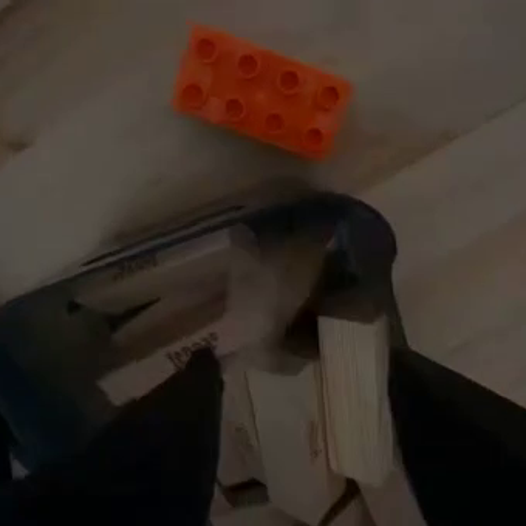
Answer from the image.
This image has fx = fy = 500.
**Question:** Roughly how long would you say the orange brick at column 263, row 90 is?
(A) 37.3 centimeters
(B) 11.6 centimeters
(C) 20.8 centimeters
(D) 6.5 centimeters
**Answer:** D

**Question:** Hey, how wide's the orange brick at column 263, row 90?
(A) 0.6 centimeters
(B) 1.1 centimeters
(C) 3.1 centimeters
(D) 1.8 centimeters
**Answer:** C

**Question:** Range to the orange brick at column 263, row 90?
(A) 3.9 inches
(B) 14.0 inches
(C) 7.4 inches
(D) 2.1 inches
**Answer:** C

